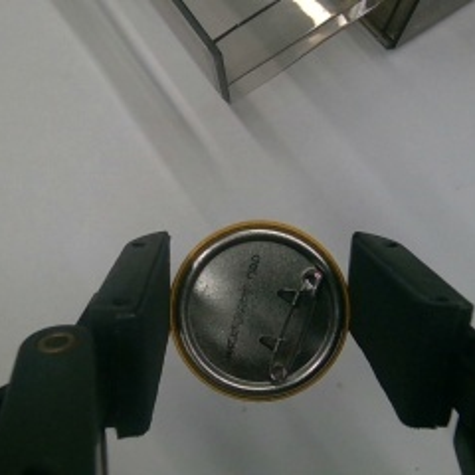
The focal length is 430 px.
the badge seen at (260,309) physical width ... 1.4 inches.
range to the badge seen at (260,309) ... 3.4 inches.
